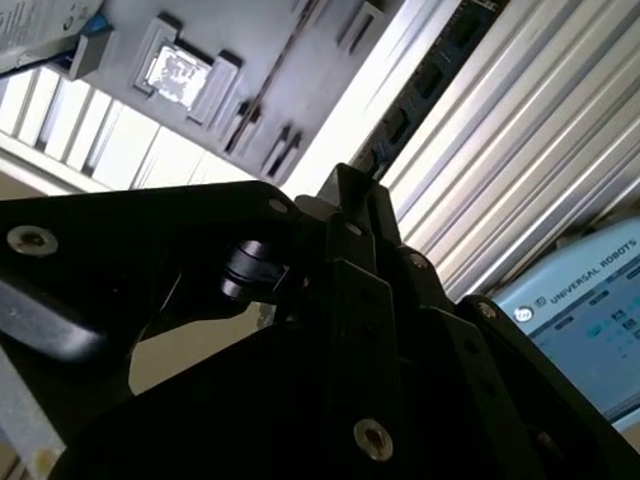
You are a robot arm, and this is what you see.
(1) Taking 60 centimetres as the threshold, is the spot at (569, 93) beyond it from the camera?
Solution: No
(2) dist the spot at (593, 215) to the spot at (149, 239)? Roughly is fine. Write numbers in words.
Solution: Forty-two centimetres
(3) Tell me the distance from the camera to the spot at (593, 215). Roughly is fine. Write numbers in words.
Solution: Forty-one centimetres
(4) What is the true 3D distance from the spot at (569, 93) to the spot at (166, 98)? Roughly is fine. Write numbers in words.
Solution: Thirty centimetres
(5) The spot at (166, 98) or the spot at (363, 323): which one is nearer the camera?
Solution: The spot at (363, 323)
(6) Determine whether the spot at (149, 239) is positioned at a distance of less than 21 centimetres from the camera.
Solution: Yes
(7) Tell me the distance from the viewpoint to the spot at (84, 8). Roughly is fine. Write numbers in words.
Solution: Thirty-one centimetres
